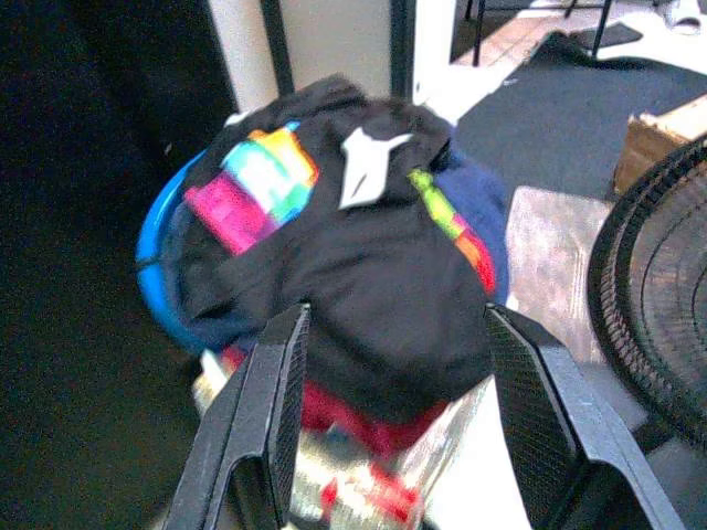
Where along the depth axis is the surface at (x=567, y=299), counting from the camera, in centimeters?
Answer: approximately 90.1 cm
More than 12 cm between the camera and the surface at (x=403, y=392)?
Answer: yes
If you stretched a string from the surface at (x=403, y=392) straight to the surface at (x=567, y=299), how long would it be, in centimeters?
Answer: approximately 76.3 cm
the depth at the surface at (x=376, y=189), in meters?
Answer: approximately 0.301 m
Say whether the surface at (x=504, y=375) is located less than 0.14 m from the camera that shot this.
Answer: yes
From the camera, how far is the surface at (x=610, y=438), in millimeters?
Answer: approximately 69 mm
